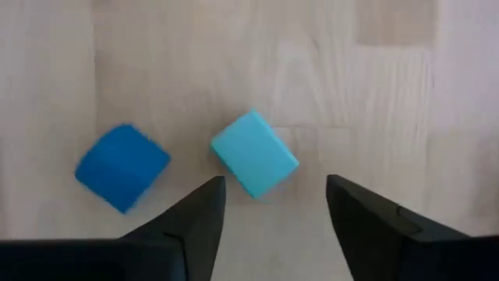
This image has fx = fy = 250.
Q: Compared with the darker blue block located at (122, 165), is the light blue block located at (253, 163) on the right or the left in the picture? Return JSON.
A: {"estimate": "right"}
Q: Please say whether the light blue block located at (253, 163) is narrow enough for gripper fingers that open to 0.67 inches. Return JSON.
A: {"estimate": false}
